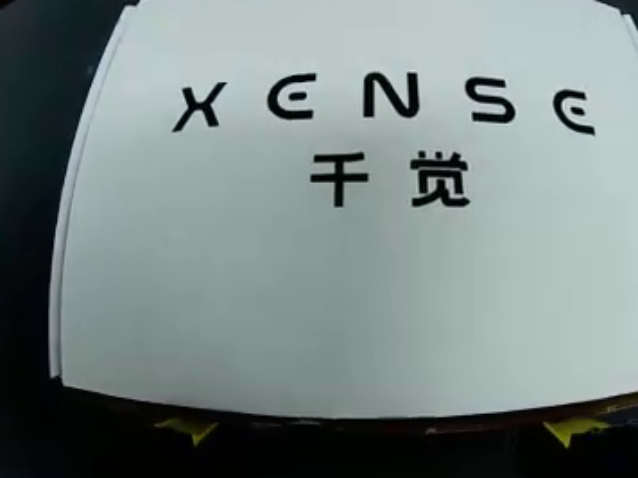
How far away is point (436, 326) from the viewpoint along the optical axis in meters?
0.073

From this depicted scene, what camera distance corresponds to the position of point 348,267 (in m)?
0.077

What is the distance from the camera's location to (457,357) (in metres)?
0.071

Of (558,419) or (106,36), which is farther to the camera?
(106,36)

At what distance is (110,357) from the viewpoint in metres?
0.087

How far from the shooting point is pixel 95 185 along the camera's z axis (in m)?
0.099

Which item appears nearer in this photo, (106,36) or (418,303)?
(418,303)

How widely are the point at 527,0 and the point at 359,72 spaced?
7.0cm

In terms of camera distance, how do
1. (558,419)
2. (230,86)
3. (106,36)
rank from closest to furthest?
(558,419)
(230,86)
(106,36)

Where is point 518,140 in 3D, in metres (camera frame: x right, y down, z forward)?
(0.048, -0.025, 0.082)

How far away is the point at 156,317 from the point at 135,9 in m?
0.120

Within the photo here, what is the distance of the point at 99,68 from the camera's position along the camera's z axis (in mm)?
112

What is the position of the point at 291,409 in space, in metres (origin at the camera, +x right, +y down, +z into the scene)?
(-0.007, 0.036, 0.075)

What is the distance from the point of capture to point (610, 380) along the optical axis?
67mm

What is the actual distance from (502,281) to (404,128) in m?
0.042

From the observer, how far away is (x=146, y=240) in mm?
90

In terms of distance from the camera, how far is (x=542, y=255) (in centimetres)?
7.5

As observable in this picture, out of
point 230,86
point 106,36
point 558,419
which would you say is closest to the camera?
point 558,419

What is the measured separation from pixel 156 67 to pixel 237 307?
82 millimetres

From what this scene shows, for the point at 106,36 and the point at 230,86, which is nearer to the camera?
the point at 230,86

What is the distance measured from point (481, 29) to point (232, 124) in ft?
0.247

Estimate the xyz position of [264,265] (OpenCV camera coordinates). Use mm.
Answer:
(-12, 6, 82)

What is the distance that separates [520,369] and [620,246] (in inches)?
1.74
